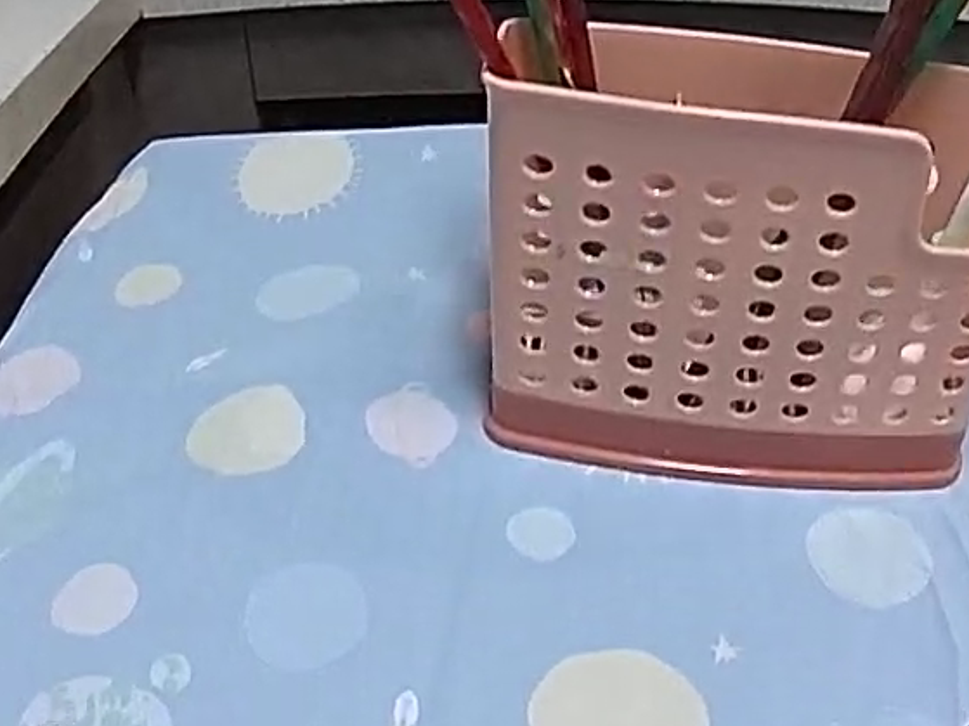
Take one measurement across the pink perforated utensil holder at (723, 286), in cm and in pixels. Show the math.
Physical size ≈ 15.8 cm
Edge pixels: (727, 481), (771, 41)
Size in the image = √((771 − 727)² + (481 − 41)²) = 442 px
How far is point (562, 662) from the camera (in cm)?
32.6
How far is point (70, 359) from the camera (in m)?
0.435
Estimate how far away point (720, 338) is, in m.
0.350
